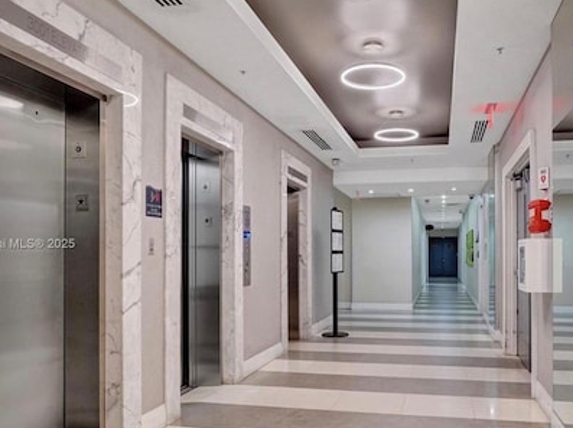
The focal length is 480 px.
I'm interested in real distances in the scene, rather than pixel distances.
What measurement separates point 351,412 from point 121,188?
279 centimetres

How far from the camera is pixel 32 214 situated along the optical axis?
3.59m

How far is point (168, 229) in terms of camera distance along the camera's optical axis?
437cm

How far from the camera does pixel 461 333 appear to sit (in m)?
8.44

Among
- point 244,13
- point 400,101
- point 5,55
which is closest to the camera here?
point 5,55

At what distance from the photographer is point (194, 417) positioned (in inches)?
174

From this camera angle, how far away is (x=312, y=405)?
15.1 feet

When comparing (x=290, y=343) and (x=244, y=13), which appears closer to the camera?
(x=244, y=13)

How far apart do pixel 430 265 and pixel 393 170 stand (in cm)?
2107

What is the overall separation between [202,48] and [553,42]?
2971mm

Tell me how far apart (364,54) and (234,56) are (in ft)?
5.06

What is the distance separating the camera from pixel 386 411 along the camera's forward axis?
169 inches

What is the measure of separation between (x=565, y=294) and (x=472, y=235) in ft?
39.2

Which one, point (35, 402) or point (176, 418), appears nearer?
point (35, 402)

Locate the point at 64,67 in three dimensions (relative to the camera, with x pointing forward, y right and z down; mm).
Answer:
(3359, -1400, -934)

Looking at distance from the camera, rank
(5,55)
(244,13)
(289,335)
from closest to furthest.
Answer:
(5,55) < (244,13) < (289,335)

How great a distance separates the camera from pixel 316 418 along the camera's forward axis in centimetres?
420

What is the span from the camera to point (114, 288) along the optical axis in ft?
12.3

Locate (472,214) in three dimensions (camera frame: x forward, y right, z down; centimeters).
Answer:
(1436, 587, -1)

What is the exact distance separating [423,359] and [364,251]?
6.56m

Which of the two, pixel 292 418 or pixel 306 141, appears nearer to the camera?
pixel 292 418

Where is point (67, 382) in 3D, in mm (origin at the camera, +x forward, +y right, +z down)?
(3769, -1627, 1281)

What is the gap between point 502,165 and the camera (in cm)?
704
